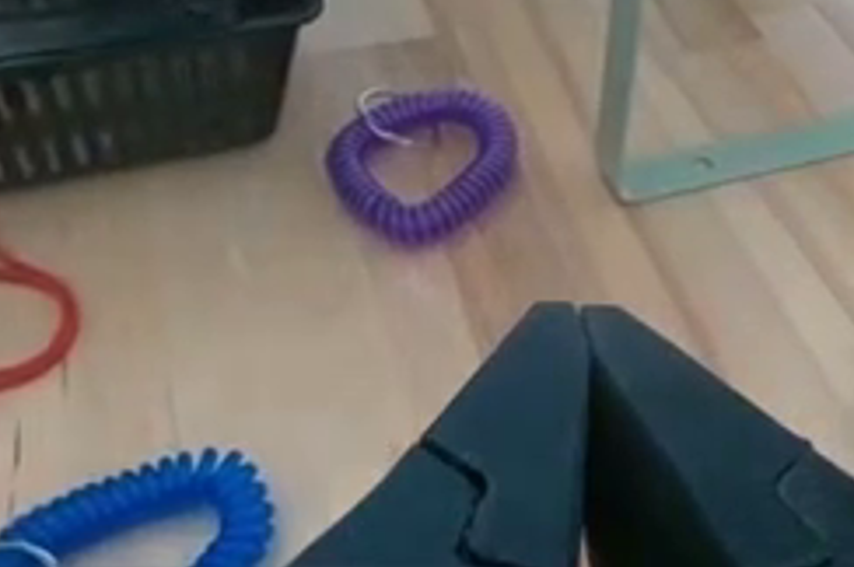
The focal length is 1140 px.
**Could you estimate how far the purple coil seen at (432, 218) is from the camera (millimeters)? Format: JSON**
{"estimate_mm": 284}

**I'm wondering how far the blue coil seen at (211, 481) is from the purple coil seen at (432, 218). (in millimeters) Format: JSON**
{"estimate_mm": 87}

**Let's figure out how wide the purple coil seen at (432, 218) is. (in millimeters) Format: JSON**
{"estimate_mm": 51}

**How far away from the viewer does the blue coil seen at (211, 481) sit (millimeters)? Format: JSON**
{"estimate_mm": 225}

